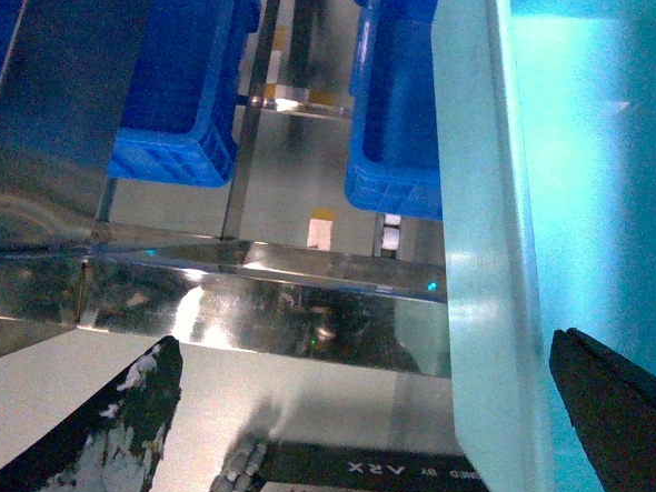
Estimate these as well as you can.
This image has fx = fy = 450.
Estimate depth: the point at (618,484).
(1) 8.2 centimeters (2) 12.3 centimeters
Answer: 1
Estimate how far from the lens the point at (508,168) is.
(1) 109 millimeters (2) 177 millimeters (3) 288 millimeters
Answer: 1
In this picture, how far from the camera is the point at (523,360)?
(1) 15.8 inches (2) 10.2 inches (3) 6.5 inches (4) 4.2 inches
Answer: 4
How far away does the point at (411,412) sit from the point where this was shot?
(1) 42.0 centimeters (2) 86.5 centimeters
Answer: 2
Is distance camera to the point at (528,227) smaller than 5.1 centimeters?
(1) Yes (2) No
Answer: 2
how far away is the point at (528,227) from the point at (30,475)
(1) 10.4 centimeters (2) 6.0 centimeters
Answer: 1
